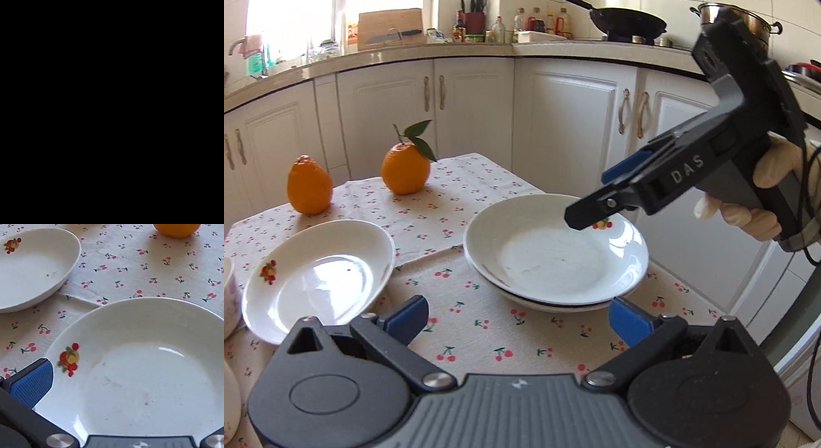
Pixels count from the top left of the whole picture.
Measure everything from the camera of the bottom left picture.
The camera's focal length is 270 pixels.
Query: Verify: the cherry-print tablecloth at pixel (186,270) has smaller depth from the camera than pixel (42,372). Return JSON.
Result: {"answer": false}
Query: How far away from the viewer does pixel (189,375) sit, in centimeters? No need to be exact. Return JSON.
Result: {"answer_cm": 24}
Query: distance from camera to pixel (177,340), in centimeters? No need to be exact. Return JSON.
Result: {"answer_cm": 26}
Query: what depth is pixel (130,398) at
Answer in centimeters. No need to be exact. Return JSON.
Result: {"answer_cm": 23}
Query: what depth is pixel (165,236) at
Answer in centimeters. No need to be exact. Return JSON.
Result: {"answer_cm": 39}
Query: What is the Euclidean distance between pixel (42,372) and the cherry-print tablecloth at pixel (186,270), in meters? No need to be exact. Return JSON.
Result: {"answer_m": 0.27}
